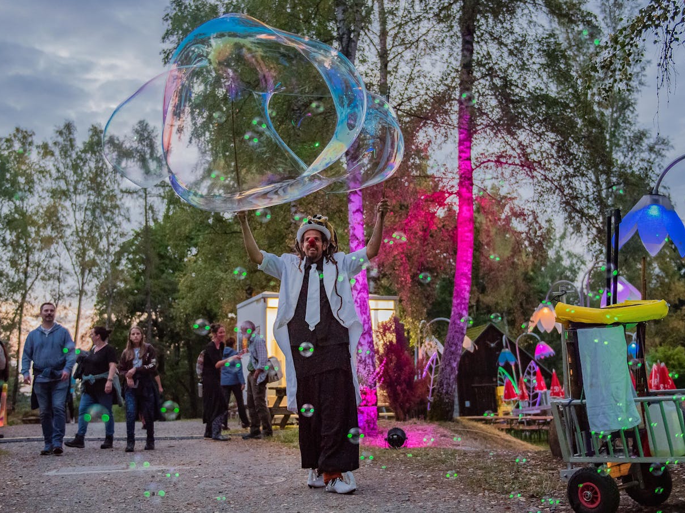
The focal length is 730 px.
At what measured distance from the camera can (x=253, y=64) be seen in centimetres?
660

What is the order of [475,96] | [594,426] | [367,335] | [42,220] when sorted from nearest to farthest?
[594,426] → [367,335] → [475,96] → [42,220]

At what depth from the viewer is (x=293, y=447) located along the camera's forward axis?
33.4 ft

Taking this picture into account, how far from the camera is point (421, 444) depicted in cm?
1176

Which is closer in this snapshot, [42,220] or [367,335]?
[367,335]

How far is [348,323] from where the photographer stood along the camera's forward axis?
574 cm

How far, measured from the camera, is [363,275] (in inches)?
449

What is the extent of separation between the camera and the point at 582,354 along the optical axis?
489 centimetres

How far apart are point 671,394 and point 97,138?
110 ft

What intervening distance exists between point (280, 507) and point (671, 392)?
10.5 feet

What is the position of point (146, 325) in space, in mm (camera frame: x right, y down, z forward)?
(-11288, 3974, 41913)

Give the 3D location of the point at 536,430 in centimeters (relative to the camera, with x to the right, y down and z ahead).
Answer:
(673, 606, 2578)

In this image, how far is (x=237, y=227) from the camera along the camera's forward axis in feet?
91.7

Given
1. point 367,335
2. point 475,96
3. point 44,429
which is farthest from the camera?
point 475,96

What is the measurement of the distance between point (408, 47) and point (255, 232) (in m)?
10.3

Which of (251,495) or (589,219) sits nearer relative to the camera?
(251,495)

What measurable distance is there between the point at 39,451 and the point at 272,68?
6716 mm

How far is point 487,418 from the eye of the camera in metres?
24.9

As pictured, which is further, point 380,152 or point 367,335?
point 367,335

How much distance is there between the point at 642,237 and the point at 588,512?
3.27m

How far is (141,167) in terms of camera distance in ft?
21.3

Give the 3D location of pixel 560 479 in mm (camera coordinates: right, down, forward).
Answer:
(1877, 1931, 6397)

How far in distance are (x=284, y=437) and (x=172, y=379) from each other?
38.4 metres
